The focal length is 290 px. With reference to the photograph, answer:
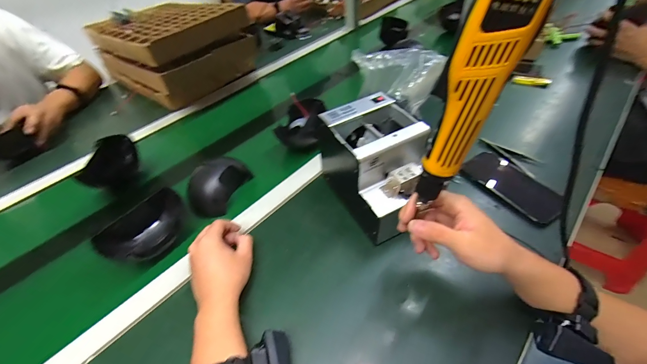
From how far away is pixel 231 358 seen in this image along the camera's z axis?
12.19 inches

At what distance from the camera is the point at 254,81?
0.893 meters

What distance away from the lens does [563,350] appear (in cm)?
30.0

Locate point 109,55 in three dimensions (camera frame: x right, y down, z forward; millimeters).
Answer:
(-637, -377, 856)

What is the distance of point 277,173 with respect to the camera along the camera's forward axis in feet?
2.117

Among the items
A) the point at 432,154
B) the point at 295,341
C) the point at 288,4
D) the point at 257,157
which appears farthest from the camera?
the point at 288,4

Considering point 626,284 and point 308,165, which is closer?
point 308,165

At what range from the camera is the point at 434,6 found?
5.881ft

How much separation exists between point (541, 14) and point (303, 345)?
0.397 metres

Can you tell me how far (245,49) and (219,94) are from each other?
157 millimetres

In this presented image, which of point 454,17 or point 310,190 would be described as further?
point 454,17

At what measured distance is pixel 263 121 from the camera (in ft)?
2.637

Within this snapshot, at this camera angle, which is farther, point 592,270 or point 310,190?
point 592,270

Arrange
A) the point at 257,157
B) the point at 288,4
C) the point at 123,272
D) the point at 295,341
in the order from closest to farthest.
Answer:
1. the point at 295,341
2. the point at 123,272
3. the point at 257,157
4. the point at 288,4

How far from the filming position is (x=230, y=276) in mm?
383

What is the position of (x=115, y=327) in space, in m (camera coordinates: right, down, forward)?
(-0.278, 0.194, 0.384)

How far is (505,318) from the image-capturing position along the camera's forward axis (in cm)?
37.6

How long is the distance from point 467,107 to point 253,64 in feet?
2.637

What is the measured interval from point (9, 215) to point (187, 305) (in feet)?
2.727

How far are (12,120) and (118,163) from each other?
34.8 cm

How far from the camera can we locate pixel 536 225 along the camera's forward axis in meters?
0.459

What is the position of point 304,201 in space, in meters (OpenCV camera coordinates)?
(-0.033, 0.036, 0.519)

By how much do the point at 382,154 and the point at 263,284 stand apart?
25.0 centimetres
